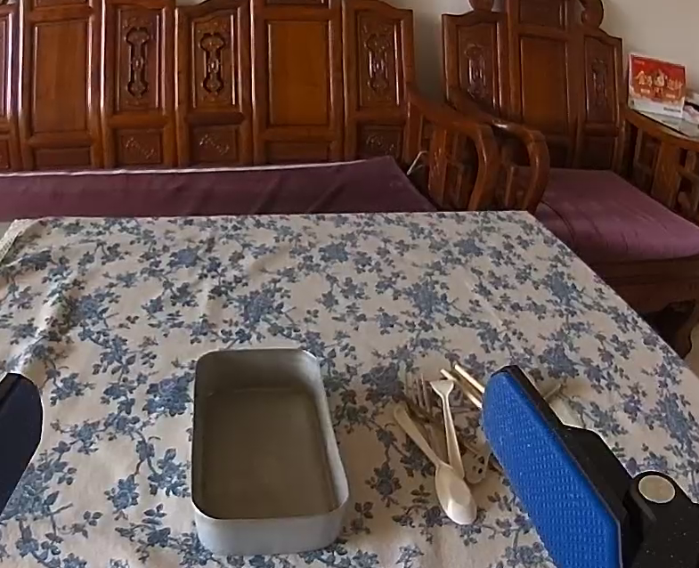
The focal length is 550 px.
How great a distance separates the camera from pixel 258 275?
2.573 ft

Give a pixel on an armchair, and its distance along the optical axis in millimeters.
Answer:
(603, 195), 1464 millimeters

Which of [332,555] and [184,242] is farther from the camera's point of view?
[184,242]

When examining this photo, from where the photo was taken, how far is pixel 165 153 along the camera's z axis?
148.7 cm

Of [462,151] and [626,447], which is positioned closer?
[626,447]

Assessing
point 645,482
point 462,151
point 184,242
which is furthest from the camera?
point 462,151

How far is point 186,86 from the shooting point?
56.76 inches

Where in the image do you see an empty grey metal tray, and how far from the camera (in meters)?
(266,449), 0.508 meters

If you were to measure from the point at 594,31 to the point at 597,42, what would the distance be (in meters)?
0.038

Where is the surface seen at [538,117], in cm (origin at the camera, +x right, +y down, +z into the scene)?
(63.5, -52.3, 167.2)

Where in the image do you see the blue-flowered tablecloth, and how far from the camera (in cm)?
[264,293], 74.4 cm

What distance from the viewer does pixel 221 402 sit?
1.815ft

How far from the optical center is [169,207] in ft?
4.015

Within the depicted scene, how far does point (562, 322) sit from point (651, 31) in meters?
1.628

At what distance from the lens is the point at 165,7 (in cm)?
136.1

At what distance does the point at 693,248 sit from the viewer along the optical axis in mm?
1261

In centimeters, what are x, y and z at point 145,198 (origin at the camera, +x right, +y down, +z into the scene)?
(-49.7, -20.4, 126.2)

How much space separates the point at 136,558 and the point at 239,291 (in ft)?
1.389

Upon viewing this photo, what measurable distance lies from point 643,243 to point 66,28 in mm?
1691

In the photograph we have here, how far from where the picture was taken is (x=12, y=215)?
112.3cm
